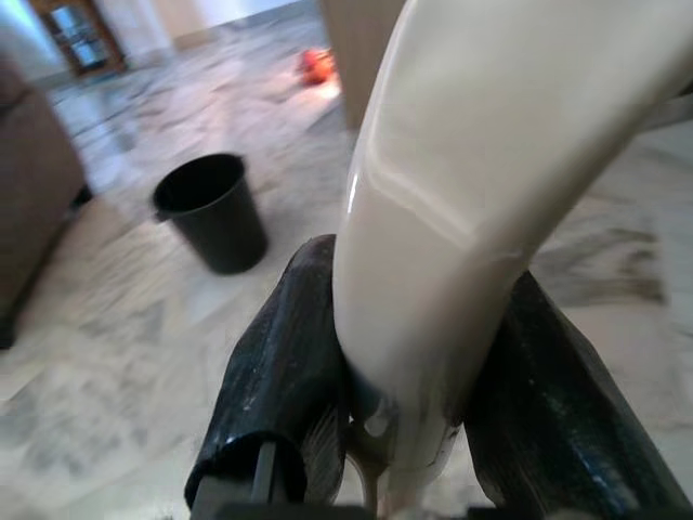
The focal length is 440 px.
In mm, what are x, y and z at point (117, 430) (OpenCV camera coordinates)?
(-515, 389, 991)

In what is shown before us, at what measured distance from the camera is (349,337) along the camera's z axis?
0.064m

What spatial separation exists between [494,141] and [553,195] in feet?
0.044

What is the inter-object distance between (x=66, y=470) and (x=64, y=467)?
0.035 feet

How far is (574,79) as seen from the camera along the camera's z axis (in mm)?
66

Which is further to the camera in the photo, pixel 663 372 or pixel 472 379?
pixel 663 372

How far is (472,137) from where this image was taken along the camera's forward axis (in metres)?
0.075

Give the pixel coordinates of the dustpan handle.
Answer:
(476, 184)

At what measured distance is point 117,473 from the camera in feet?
3.011

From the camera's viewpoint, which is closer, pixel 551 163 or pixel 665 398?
pixel 551 163

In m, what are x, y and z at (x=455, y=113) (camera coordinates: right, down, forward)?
(0.019, -0.025, 0.075)

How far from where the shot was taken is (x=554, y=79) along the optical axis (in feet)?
0.220

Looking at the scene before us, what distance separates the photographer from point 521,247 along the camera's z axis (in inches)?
3.14

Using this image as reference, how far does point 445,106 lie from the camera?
0.250 feet

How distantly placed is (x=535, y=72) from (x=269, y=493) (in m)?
0.084

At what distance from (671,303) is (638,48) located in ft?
3.434

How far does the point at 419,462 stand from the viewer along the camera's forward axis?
82 mm

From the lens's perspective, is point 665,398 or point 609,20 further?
point 665,398
